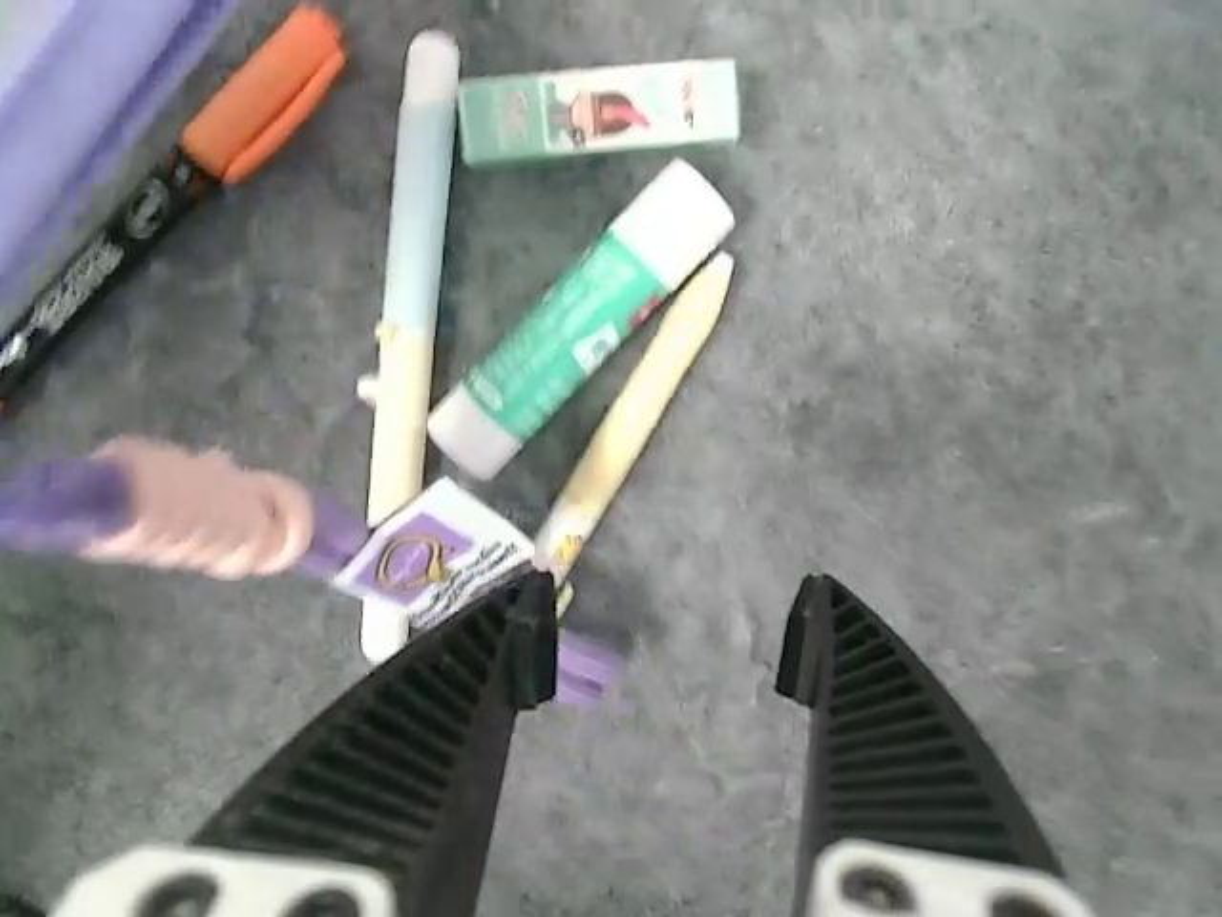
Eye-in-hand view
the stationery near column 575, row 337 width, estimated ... 2 centimetres
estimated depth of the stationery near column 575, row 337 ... 19 centimetres
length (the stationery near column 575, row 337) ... 8 centimetres
